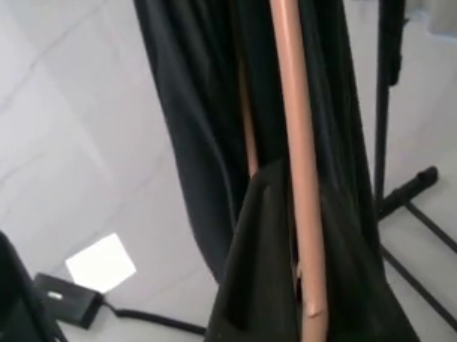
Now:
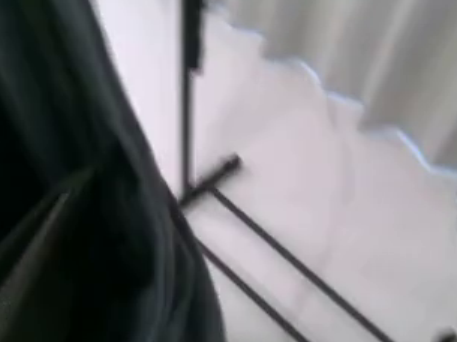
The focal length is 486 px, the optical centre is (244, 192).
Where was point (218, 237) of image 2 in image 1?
[410, 253]
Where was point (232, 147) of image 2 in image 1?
[431, 160]
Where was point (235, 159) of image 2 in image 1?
[433, 172]
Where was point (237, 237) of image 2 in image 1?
[431, 254]
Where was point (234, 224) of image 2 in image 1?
[428, 240]
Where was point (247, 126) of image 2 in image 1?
[447, 138]
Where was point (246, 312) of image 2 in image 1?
[439, 334]
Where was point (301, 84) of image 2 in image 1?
out of view
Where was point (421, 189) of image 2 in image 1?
out of view
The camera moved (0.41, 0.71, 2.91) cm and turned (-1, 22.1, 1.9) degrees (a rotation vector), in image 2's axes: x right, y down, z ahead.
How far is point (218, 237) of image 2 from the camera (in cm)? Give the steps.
Same point in image 1: (410, 253)
Lens distortion: small
Corrected for the turn = (410, 253) rotated by (1, -22.1, -1.9) degrees = (218, 239)
Disparity in y = 239 - 237 = 2 px, too small to triangulate
Depth by eye ≈ 124.9 cm
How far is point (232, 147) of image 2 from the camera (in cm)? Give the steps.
Same point in image 1: (431, 160)
Lens distortion: small
Corrected for the turn = (431, 160) rotated by (1, -22.1, -1.9) degrees = (234, 151)
Disparity in y = 151 - 147 = 4 px, too small to triangulate
Depth by eye ≈ 143.1 cm
